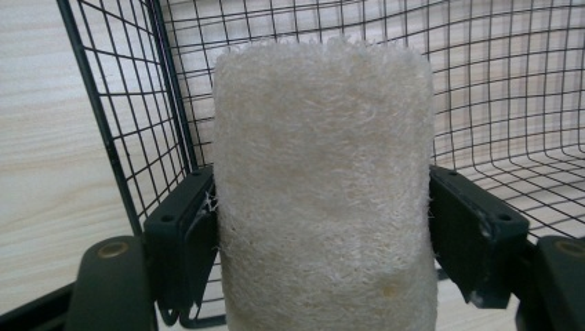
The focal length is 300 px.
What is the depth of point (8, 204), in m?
0.17
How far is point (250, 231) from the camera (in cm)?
7.3
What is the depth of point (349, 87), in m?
0.06
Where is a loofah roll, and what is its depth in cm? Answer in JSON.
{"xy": [323, 124], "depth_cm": 6.5}
